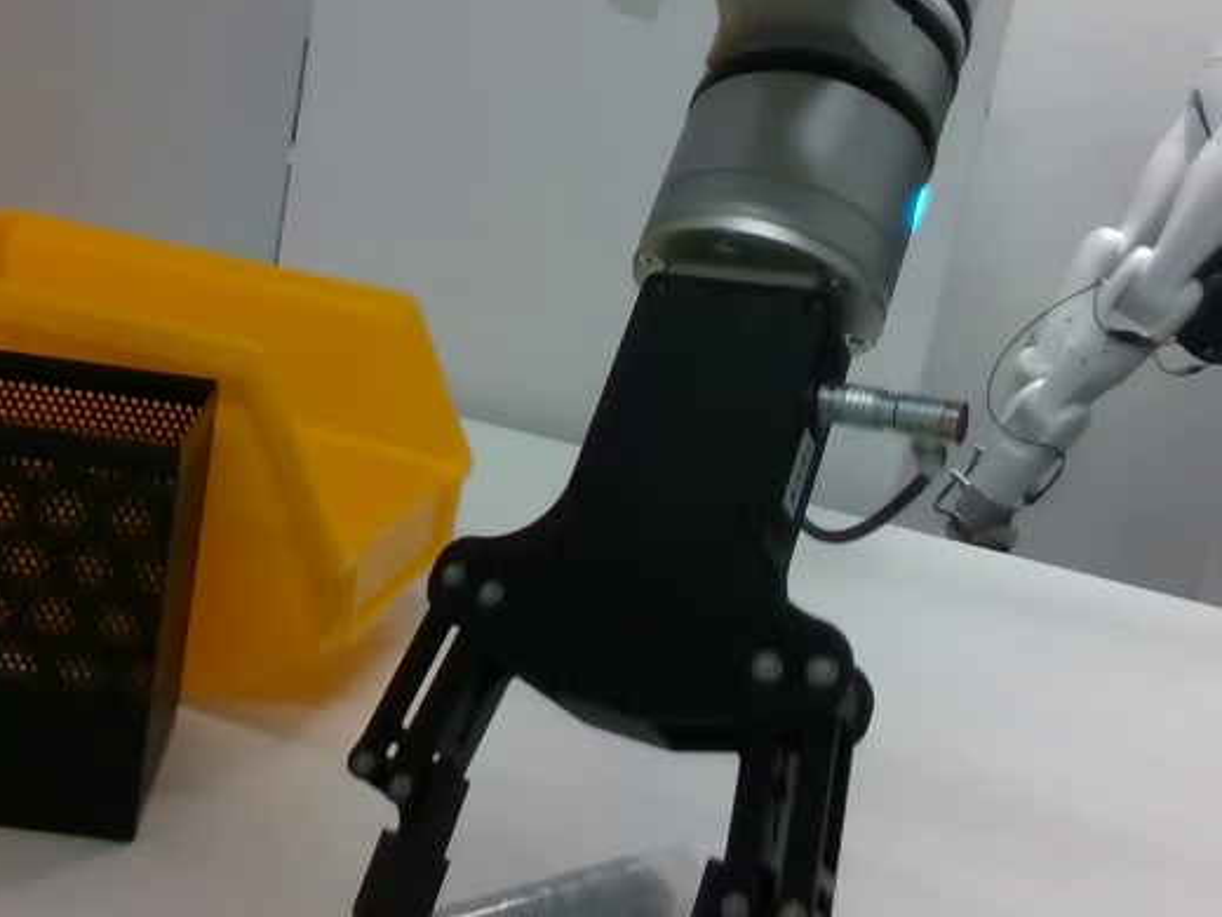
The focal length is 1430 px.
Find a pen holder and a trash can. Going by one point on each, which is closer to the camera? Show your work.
Pen holder: at (36, 598), depth ≈ 36.1 cm
Trash can: at (226, 433), depth ≈ 43.1 cm
Comparison: 36.1 < 43.1
Closer to the camera: pen holder
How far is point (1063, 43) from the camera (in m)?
2.348
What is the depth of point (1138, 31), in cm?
231.3
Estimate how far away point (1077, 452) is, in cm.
246.1
